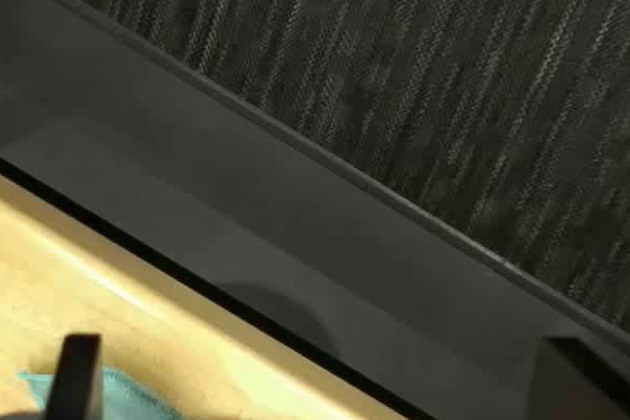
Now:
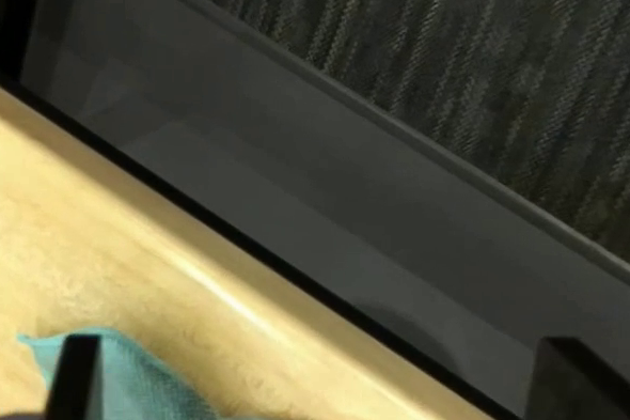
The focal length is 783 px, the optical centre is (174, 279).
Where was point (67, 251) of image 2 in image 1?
[55, 302]
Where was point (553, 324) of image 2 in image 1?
[409, 291]
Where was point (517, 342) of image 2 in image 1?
[376, 308]
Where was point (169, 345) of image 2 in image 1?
[145, 372]
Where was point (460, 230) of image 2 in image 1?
[325, 212]
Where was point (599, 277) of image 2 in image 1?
[442, 248]
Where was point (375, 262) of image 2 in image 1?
[252, 244]
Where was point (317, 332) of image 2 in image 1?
[258, 355]
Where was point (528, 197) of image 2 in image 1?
[381, 180]
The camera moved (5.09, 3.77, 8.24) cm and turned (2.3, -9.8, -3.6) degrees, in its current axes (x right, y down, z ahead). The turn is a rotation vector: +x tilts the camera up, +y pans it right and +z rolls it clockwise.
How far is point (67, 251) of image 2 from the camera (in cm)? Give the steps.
In image 1: (55, 302)
Lens distortion: small
With the camera's turn undone = (55, 302) rotated by (-2.3, 9.8, 3.6) degrees = (187, 330)
Parallax in x = 187 - 67 = 120 px
Pixels from centre = 187 - 174 = 13 px
Depth = (focal length * move right - pixels from centre * move ahead) / parallax = (783 * 5.09 - 13 * 8.24) / 120 = (3985.47 - 107.12) / 120 = 3878.35 / 120 = 32.3 cm
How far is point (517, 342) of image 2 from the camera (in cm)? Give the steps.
In image 1: (376, 308)
Lens distortion: small
With the camera's turn undone = (376, 308) rotated by (-2.3, 9.8, 3.6) degrees = (524, 360)
Parallax in y = 360 - 342 = 18 px
Pixels from centre = 360 - 279 = 81 px
Depth = (focal length * move down - pixels from centre * move ahead) / parallax = (783 * 3.77 - 81 * 8.24) / 18 = (2951.91 - 667.44) / 18 = 2284.47 / 18 = 126.9 cm
